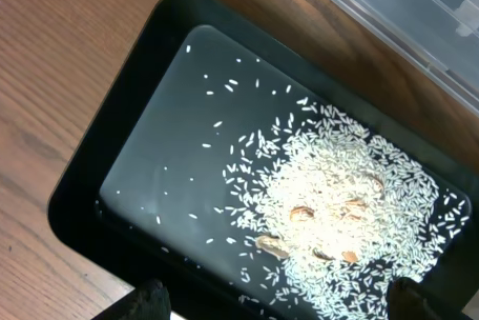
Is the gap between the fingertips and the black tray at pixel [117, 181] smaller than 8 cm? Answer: no
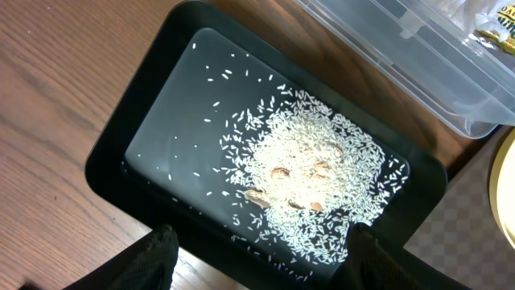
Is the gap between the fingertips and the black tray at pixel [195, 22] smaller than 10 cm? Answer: no
